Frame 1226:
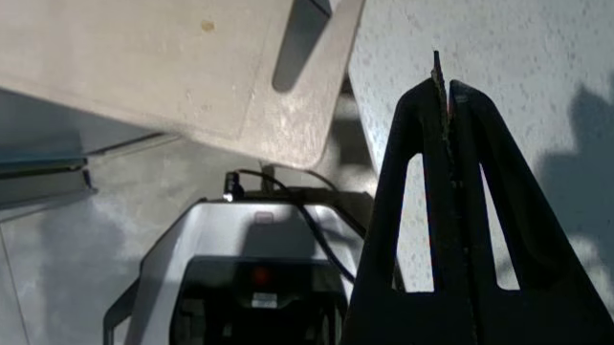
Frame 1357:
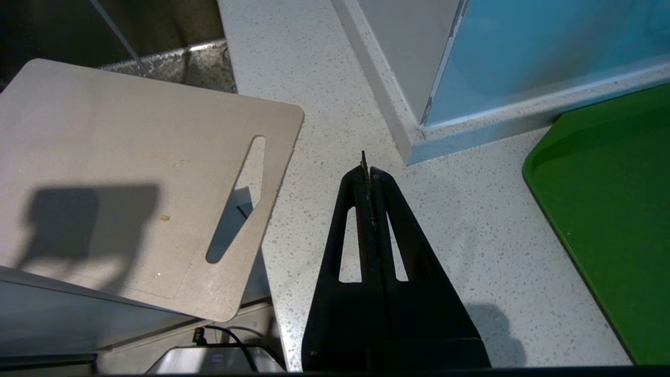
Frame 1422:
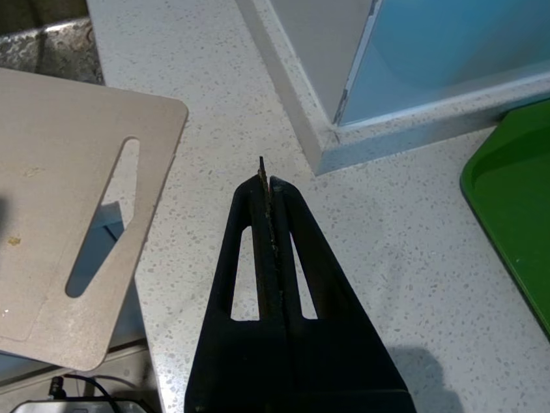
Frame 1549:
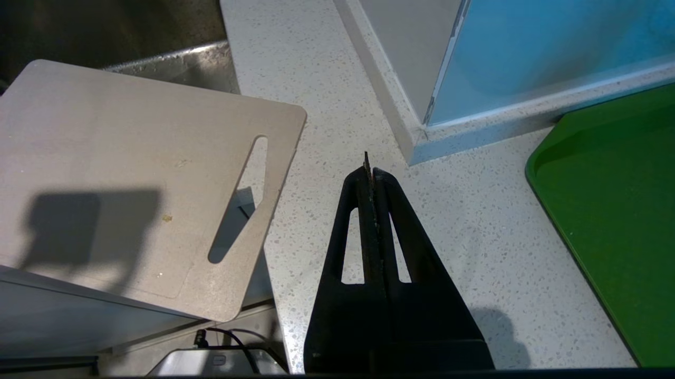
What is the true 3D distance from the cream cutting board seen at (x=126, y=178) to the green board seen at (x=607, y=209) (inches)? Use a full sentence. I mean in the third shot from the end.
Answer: The 3D distance between the cream cutting board seen at (x=126, y=178) and the green board seen at (x=607, y=209) comes to 20.3 in.
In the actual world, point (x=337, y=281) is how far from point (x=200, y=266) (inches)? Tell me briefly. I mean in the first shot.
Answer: From point (x=337, y=281) to point (x=200, y=266) it is 10.0 in.
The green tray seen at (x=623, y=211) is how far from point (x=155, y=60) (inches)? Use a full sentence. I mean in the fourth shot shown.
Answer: The Euclidean distance from point (x=155, y=60) to the green tray seen at (x=623, y=211) measures 33.4 in.
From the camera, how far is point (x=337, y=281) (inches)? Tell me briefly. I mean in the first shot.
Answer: Along the camera's viewing axis, point (x=337, y=281) is 43.3 in out.
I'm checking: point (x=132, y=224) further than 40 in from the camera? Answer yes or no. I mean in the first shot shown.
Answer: yes
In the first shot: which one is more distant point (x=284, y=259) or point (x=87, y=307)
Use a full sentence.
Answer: Of point (x=284, y=259) and point (x=87, y=307), the one with the larger depth is point (x=87, y=307).
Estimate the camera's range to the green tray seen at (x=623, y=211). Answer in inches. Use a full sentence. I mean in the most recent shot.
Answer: The green tray seen at (x=623, y=211) lies at roughly 13.7 in from the camera.
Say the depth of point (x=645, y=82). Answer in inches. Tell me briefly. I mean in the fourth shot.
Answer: Point (x=645, y=82) is at a depth of 14.7 in.
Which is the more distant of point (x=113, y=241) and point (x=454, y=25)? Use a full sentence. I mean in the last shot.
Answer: Of point (x=113, y=241) and point (x=454, y=25), the one farther from the camera is point (x=113, y=241).
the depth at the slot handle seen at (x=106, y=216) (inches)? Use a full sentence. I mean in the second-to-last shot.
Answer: The camera depth at the slot handle seen at (x=106, y=216) is 13.8 in.
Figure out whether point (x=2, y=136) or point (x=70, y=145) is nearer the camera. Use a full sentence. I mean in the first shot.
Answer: Comparing point (x=70, y=145) and point (x=2, y=136), the smaller distance from the camera belongs to point (x=2, y=136).
